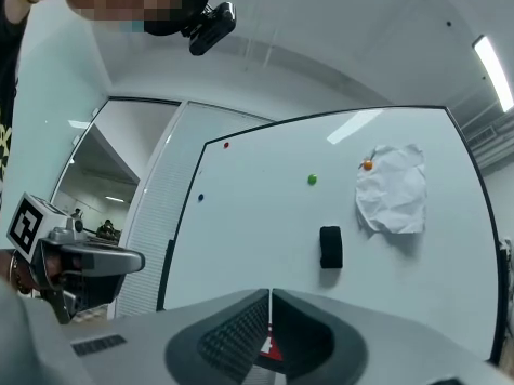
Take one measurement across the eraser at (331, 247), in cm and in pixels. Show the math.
Actual span: about 10.9 cm
Endpoints: (331, 226), (331, 268)
Apparent span = 268 - 226 = 42 px
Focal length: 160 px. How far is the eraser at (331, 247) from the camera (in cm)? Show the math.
Depth = focal length * actual span / apparent span = 160 * 10.9 / 42 = 41.5 cm
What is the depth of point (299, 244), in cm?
47.5
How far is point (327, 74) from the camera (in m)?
1.66
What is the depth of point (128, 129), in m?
1.52
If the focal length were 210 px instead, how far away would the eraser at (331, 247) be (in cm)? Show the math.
Depth = focal length * actual span / apparent span = 210 * 10.9 / 42 = 54.5 cm
